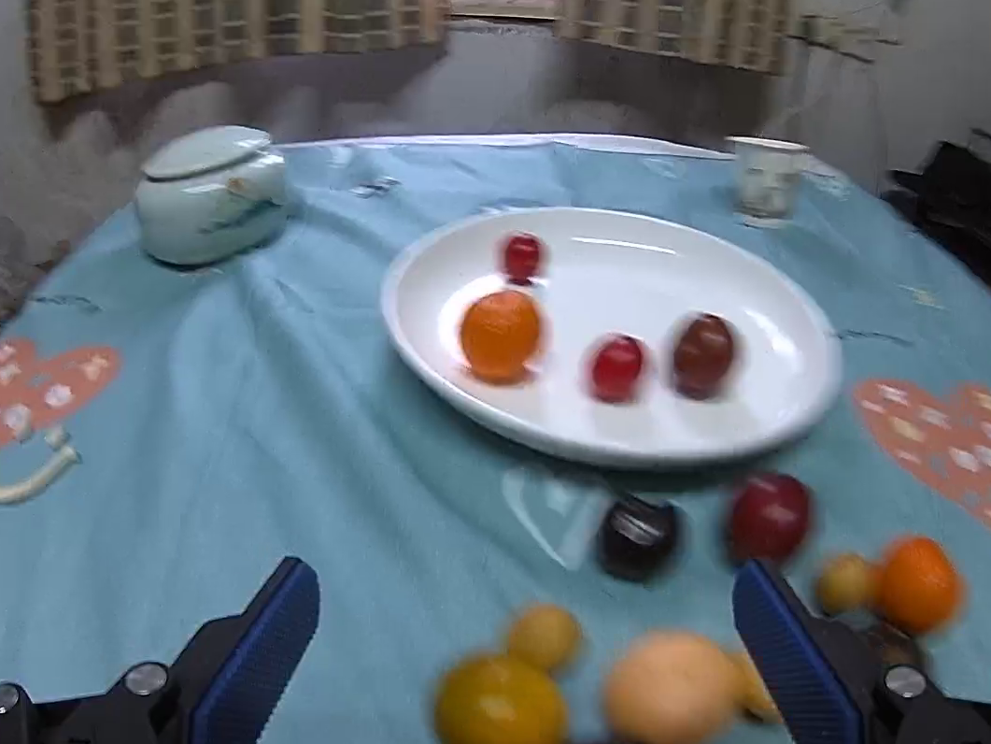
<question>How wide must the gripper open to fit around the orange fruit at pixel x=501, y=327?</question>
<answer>3.9 cm</answer>
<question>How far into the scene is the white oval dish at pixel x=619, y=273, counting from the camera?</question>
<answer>38.8 cm</answer>
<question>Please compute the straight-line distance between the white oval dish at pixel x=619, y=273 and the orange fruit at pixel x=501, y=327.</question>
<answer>15.1 cm</answer>
